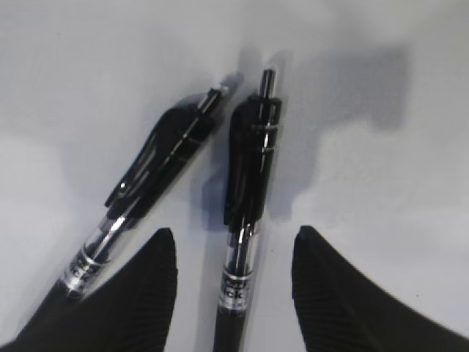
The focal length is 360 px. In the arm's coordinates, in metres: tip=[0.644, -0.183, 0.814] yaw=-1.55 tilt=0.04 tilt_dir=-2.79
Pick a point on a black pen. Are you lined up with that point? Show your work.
Black pen: pixel (183, 128)
Spot straight below the gripper: (231, 223)
Gap right in the picture ≈ -0.015 m
Gap up in the picture ≈ 0.035 m
Picture right, in the arm's axes = (cos(yaw), sin(yaw)) = (cos(-1.55), sin(-1.55)) = (0.021, -1.000)
Picture up, in the arm's axes = (-sin(yaw), cos(yaw)) = (1.000, 0.021)
Move = gap right · picture right + gap up · picture up = -0.015 · (0.021, -1.000) + 0.035 · (1.000, 0.021) = (0.035, 0.016) m
Goal = tip + move = (0.644, -0.183) + (0.035, 0.016) = (0.679, -0.167) m
Distance to move = √(0.035² + 0.016²) = 0.038 m
Lined up (within 0.02 m)? 0.038 ≥ 0.02, so no
